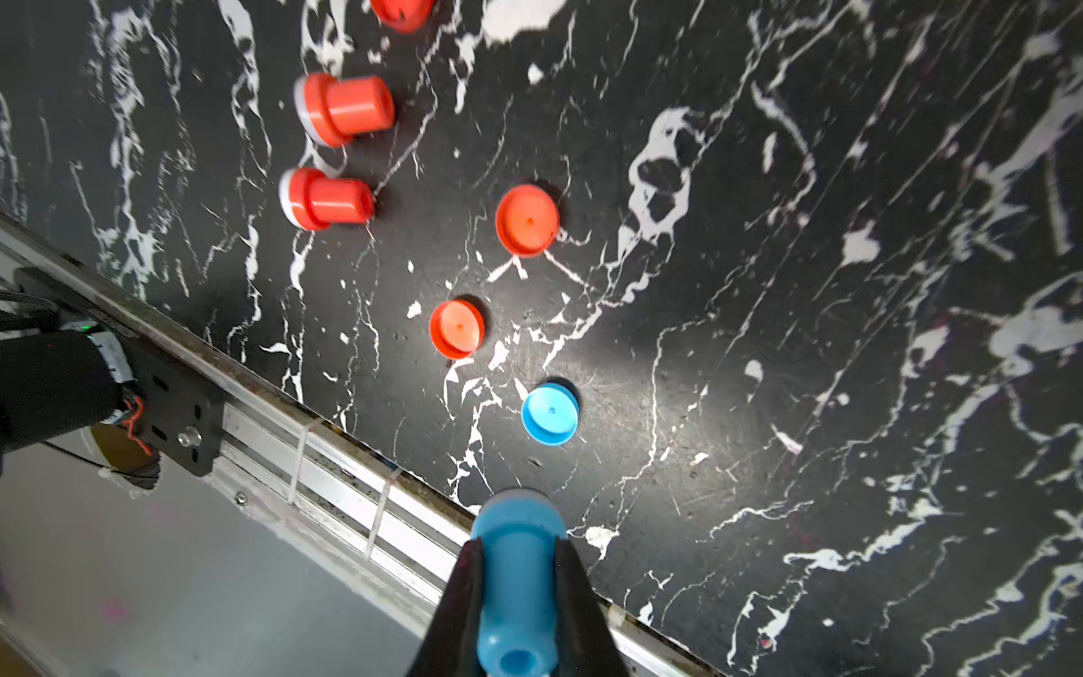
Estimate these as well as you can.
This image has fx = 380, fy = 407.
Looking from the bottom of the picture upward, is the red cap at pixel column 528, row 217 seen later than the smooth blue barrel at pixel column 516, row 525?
Yes.

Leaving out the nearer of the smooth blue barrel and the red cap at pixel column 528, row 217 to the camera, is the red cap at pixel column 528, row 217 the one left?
Yes.

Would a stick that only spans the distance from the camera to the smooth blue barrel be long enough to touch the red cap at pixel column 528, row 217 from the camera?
No.

